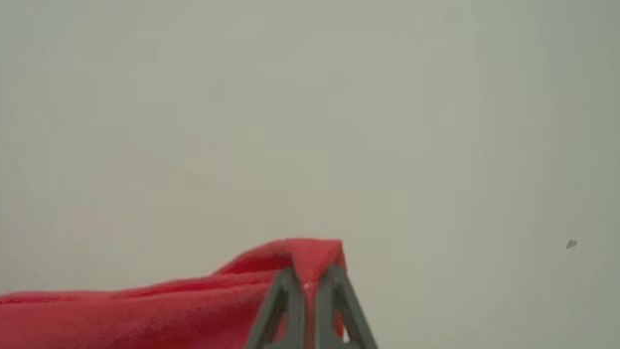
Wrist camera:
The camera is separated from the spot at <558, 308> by 31.5 cm.
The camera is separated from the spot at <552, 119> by 31.1 cm.
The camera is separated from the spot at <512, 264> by 31.5 cm.
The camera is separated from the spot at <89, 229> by 32.7 cm.
